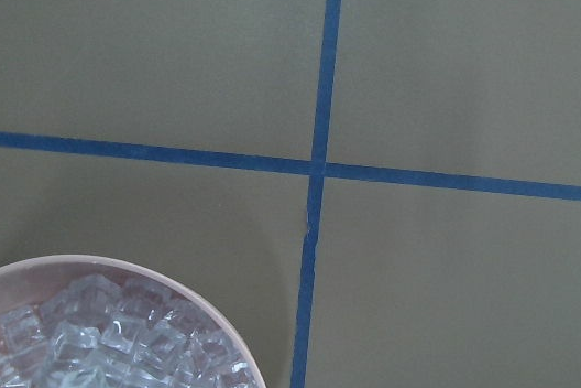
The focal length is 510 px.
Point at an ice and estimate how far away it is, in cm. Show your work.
Position in the image: (20, 324)
Edges: (13, 309), (28, 345)
Apparent size = √((28 − 13)² + (345 − 309)²) = 39 px
True size ≈ 2.3 cm
Distance = focal length × true size / apparent size = 510 × 2.3 / 39 = 30.1 cm
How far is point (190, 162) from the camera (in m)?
0.346
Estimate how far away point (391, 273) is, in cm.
35.4
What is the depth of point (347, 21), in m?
0.346
